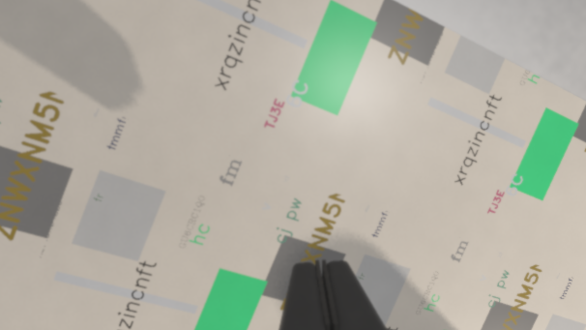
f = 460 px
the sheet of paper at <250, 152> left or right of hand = Left
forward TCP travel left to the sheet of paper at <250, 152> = 2.8 cm
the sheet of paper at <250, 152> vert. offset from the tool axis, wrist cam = Up 2.6 cm
